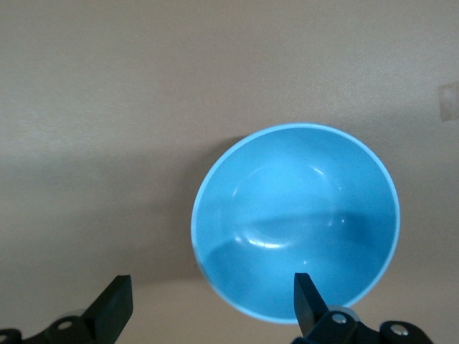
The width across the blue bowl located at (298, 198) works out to 13.3 centimetres.
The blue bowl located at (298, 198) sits 22.2 centimetres from the camera.
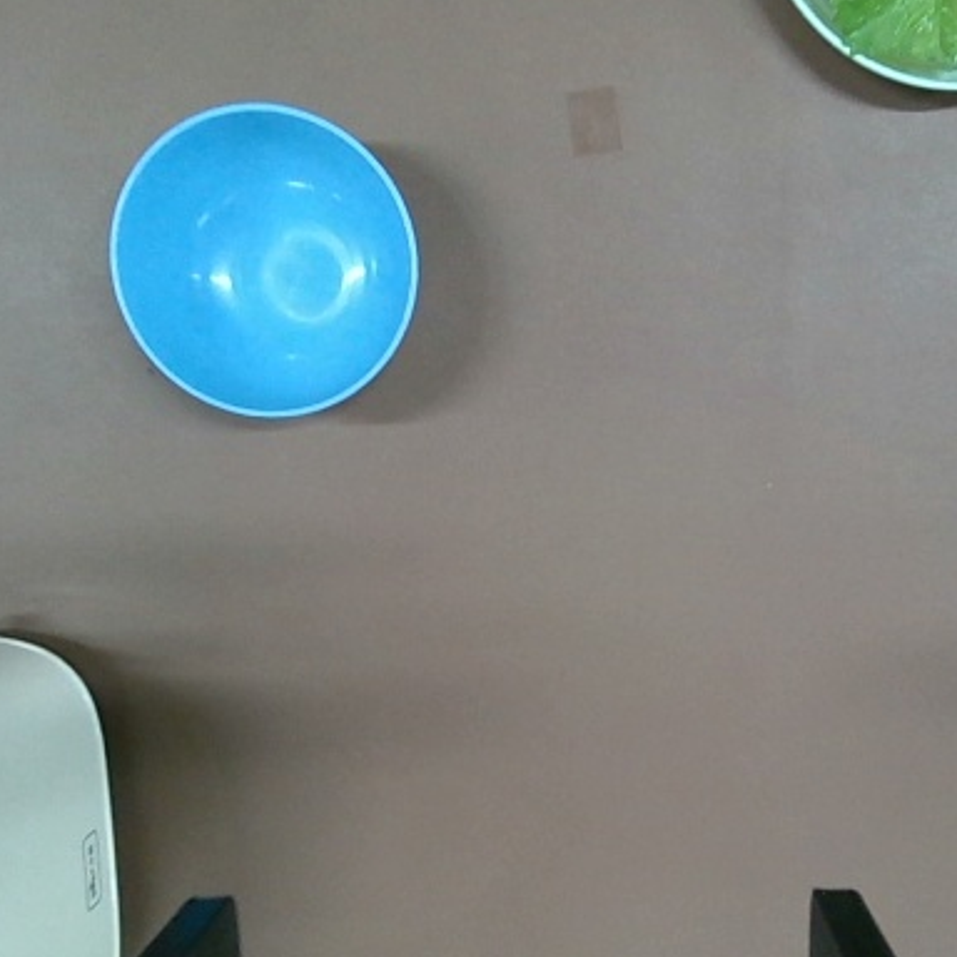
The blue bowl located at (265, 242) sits 46.8 centimetres from the camera.
